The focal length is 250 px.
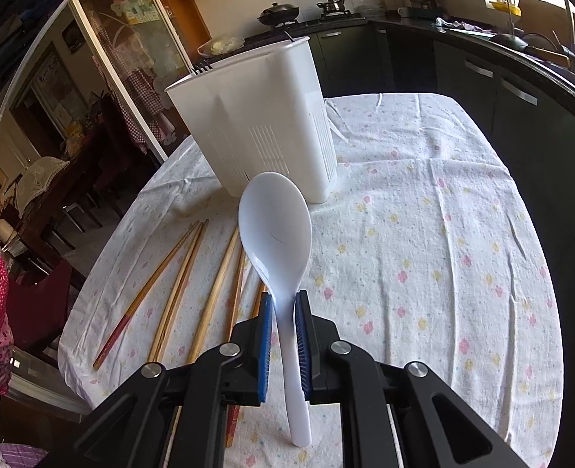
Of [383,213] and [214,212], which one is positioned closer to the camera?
[383,213]

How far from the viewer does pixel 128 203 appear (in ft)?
6.758

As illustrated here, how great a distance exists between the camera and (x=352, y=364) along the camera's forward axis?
6.9 centimetres

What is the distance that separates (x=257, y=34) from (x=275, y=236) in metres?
2.309

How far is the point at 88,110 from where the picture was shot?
180.6 centimetres

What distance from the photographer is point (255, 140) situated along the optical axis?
8.45 inches

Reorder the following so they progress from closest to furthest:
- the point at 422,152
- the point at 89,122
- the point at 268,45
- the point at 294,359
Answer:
the point at 294,359 < the point at 268,45 < the point at 422,152 < the point at 89,122

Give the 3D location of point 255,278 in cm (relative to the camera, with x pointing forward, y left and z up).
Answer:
(21.9, 2.8, -3.9)

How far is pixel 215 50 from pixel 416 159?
183.3 centimetres

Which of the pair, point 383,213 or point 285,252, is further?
point 383,213

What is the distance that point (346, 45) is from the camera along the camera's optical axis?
1339 millimetres

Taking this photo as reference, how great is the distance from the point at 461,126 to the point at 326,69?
1584mm

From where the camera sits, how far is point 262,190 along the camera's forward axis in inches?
5.38

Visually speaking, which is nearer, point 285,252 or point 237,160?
point 285,252

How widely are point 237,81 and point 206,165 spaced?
0.248m

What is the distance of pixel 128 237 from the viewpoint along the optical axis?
339 millimetres

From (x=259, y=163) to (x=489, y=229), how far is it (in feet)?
0.753

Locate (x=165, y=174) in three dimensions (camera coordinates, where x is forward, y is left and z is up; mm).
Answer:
(434, 233, 115)

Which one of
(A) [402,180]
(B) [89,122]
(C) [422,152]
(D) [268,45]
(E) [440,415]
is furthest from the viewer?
(B) [89,122]

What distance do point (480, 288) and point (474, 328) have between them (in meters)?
0.034

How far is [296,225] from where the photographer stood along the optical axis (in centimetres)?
13.7

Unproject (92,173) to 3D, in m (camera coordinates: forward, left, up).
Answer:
(1.826, 1.856, 0.595)

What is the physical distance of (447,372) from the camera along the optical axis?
123 mm
